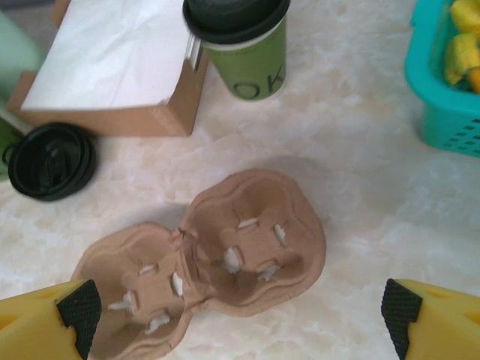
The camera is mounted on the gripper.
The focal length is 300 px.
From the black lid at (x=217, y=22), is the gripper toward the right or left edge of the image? right
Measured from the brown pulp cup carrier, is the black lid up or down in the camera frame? up
